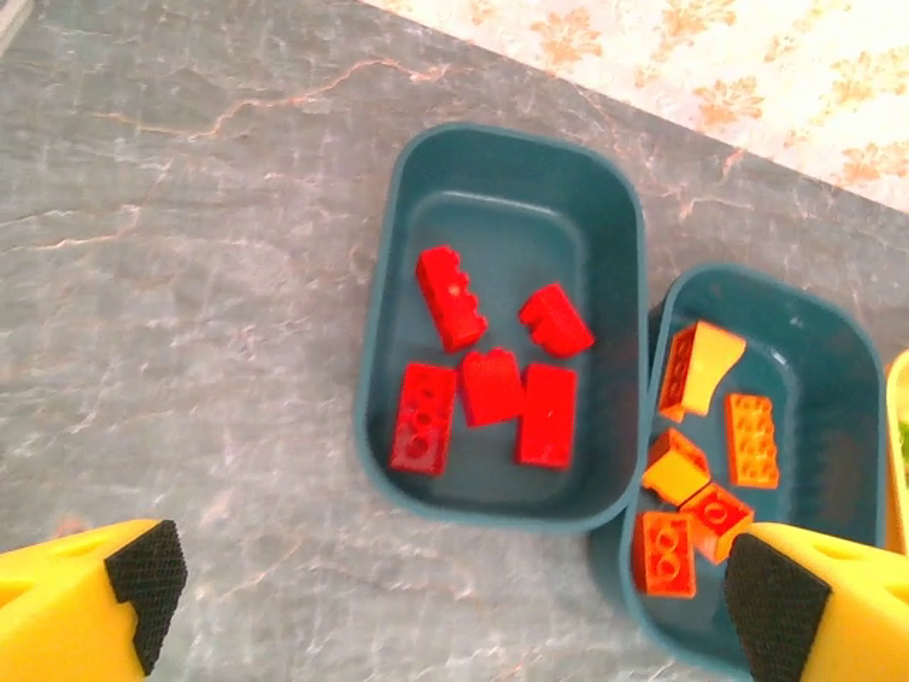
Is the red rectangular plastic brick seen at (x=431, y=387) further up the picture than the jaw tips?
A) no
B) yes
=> B)
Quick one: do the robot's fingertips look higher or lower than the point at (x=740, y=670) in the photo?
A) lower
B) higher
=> B)
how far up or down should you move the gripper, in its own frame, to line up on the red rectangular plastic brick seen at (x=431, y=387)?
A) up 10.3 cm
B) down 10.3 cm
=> B)
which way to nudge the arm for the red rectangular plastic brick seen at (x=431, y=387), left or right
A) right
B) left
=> B)
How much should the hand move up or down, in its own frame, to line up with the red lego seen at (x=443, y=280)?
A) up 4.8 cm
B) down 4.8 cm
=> B)
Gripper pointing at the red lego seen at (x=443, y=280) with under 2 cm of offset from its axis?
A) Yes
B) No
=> B)
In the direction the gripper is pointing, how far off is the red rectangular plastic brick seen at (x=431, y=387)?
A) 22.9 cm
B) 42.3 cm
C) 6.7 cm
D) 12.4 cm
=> A)
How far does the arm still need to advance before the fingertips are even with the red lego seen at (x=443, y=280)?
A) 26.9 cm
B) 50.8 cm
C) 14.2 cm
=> A)
